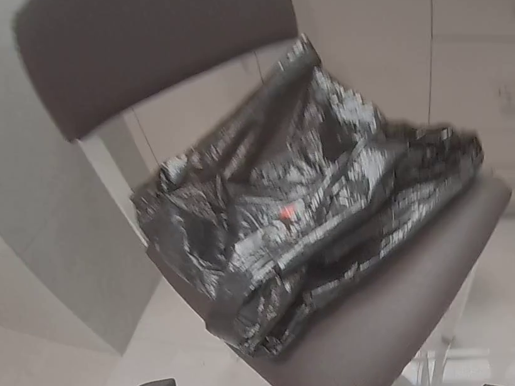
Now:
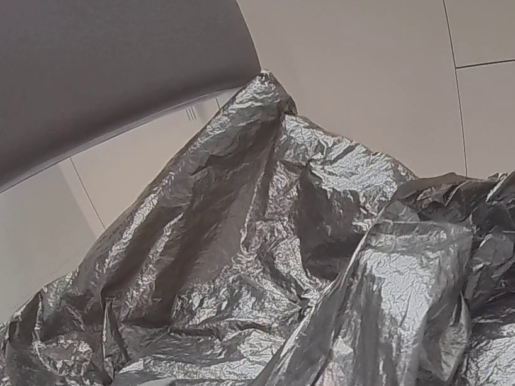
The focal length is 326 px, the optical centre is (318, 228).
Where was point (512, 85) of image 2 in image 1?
[472, 57]
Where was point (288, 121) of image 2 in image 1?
[317, 72]
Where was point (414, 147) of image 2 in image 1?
[393, 90]
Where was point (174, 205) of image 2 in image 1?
[255, 119]
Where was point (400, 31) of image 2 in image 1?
[397, 6]
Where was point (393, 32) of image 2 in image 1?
[391, 6]
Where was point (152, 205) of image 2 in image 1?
[242, 119]
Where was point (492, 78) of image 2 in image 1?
[457, 50]
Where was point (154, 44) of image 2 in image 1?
[238, 16]
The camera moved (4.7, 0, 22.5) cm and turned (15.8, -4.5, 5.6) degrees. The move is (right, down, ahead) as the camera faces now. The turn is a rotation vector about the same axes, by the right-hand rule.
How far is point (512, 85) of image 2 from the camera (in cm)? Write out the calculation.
Same point in image 1: (472, 57)
Lens distortion: too large to triangulate
Estimated depth ≈ 43.6 cm
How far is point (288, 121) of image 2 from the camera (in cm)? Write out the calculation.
Same point in image 1: (317, 72)
Lens distortion: too large to triangulate
Estimated depth ≈ 28.7 cm
